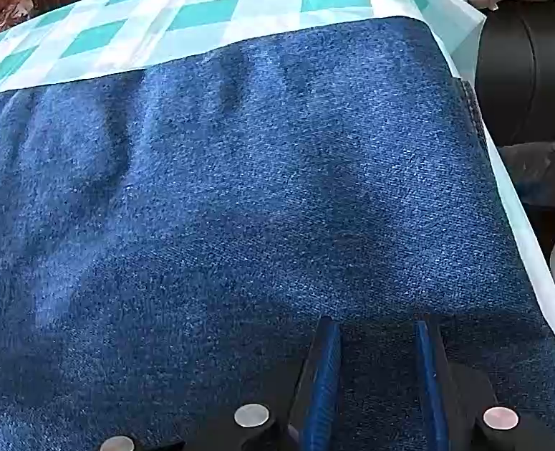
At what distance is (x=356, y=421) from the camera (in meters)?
0.102

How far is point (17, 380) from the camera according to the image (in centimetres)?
13.3

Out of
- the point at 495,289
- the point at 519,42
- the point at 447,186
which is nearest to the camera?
the point at 495,289

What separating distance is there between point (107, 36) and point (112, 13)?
0.064 meters

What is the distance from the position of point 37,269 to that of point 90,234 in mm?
30

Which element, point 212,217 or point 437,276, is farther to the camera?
point 212,217

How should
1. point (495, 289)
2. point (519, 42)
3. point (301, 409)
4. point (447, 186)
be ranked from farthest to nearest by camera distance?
point (519, 42)
point (447, 186)
point (495, 289)
point (301, 409)

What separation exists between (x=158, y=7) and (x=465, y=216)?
1.222 feet

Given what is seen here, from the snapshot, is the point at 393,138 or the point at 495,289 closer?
the point at 495,289

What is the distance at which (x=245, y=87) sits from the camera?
0.580ft

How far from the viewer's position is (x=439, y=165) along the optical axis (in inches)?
5.28

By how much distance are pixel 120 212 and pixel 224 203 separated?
0.046 meters

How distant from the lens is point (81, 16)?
416 mm

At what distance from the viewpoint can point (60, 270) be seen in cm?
16.0

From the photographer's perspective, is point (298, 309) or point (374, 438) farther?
point (298, 309)

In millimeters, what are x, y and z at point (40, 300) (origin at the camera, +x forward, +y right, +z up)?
(155, -95, -28)

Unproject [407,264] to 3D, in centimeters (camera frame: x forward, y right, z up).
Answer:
(12.3, 3.7, -1.1)

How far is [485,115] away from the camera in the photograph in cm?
60.2

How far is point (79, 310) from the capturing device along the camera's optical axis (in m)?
0.146

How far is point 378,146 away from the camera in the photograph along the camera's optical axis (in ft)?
0.479

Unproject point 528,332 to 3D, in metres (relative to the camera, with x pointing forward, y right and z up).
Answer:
(0.101, 0.065, -0.029)

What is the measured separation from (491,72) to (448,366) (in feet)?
1.957

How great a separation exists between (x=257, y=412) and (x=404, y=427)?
43 mm
